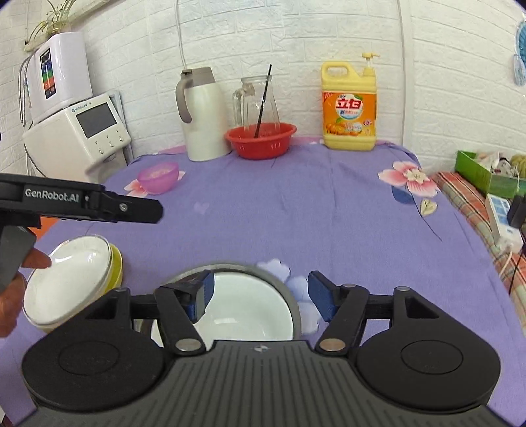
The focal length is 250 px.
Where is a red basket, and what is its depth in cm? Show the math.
Position in the image: (274, 146)
Endpoints: (229, 141), (289, 141)
Apparent span = 289 − 229 = 60 px
Actual span ≈ 14.8 cm
Depth = focal length × actual span / apparent span = 250 × 14.8 / 60 = 61.7 cm
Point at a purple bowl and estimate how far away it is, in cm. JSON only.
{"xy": [159, 178], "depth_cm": 47.2}
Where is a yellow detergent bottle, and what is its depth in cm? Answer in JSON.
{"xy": [349, 94], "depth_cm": 52.1}
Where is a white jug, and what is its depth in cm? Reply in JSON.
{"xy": [200, 101], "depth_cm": 56.1}
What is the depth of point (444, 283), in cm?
22.2
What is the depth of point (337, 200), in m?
0.398
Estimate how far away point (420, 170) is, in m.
0.460
